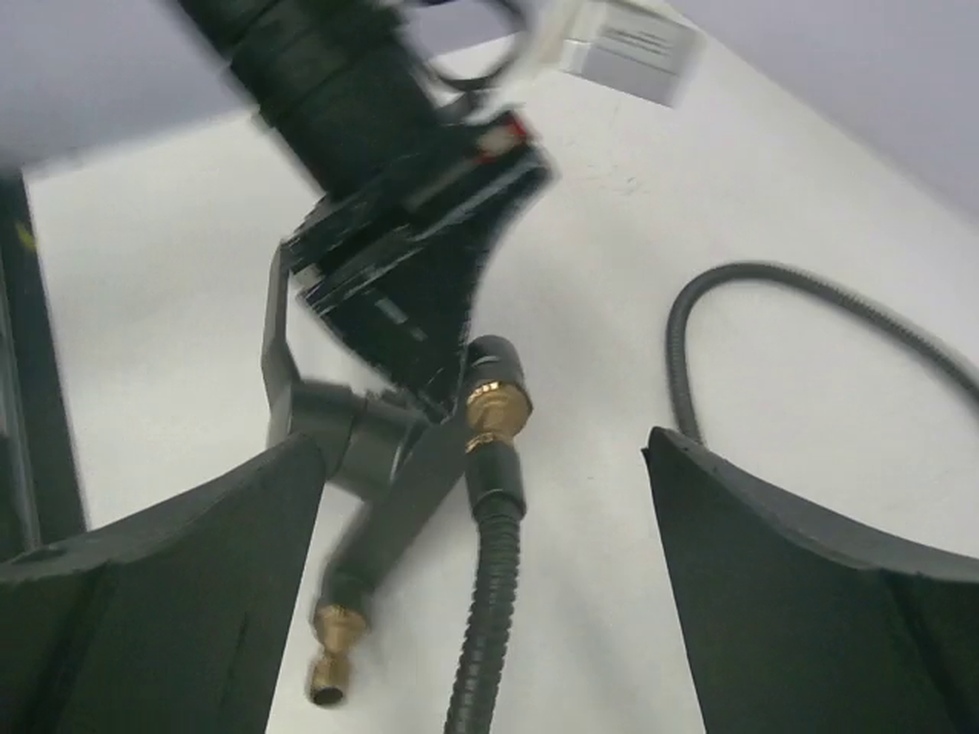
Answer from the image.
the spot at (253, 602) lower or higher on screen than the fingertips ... Lower
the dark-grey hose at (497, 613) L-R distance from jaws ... Right 3 mm
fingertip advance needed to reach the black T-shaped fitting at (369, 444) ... 70 mm
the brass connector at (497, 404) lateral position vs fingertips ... Right 4 mm
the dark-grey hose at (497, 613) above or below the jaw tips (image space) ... Below
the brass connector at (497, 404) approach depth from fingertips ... 62 mm
